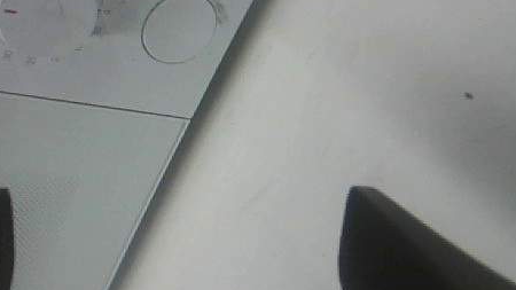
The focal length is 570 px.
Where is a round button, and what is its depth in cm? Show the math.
Location: (179, 29)
Endpoints: (142, 28), (216, 28)
Span in pixels = 216 − 142 = 74 px
Physical span ≈ 3.5 cm
Distance = focal length × physical span / span in pixels = 570 × 3.5 / 74 = 27.0 cm
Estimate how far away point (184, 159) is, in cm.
31.3
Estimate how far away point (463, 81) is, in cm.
17.9
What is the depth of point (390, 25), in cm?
20.9
